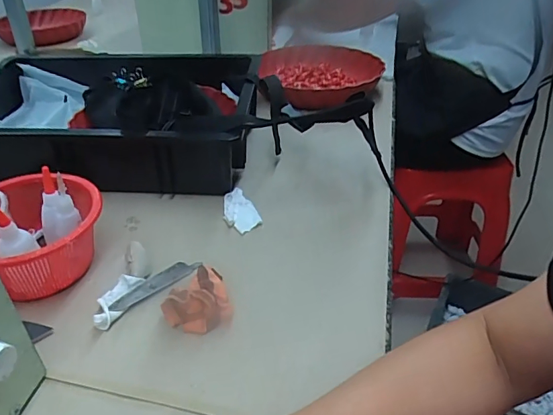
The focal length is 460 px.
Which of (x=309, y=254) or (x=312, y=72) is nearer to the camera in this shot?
(x=309, y=254)

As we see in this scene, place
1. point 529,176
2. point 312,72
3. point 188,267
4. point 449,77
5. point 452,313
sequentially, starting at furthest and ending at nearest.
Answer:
point 452,313 > point 529,176 > point 449,77 > point 312,72 > point 188,267

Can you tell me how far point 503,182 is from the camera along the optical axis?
113.9 cm

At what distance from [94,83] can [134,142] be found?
26.0 cm

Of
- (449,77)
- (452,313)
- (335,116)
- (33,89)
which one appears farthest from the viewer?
(452,313)

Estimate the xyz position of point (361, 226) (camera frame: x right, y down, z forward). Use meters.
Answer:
(0.096, 0.022, 0.542)

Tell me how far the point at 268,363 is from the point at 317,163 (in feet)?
1.077

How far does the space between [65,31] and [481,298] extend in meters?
1.283

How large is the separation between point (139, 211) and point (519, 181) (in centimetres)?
94.0

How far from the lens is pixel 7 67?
2.526 feet

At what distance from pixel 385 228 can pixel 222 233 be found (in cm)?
18.5

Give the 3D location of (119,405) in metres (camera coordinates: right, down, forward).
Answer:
(-0.122, 0.155, 0.353)

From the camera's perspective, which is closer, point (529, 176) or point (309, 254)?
point (309, 254)

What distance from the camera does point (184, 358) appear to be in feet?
1.273

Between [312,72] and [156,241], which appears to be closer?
[156,241]

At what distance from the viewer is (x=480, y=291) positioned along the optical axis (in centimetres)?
125.8

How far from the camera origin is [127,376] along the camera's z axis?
0.373m

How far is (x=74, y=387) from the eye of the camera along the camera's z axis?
363mm

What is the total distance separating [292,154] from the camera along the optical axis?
657mm

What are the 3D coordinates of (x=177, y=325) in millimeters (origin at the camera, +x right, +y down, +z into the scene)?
(-91, 108, 419)

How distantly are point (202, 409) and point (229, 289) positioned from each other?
0.124 meters

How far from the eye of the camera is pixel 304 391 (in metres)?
0.371

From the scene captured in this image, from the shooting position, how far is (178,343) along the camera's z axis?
1.327 ft
